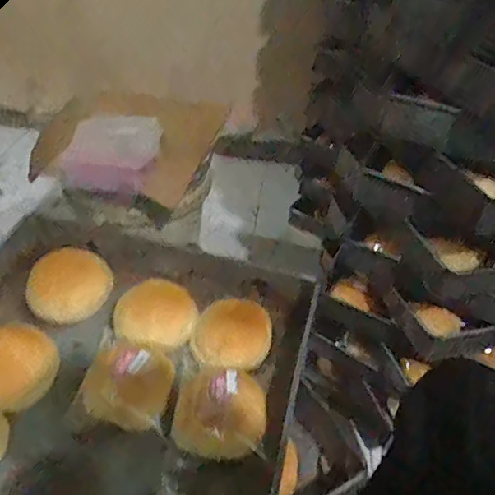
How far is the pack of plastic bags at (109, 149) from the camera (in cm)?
91.1
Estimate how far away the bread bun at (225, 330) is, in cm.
58.5
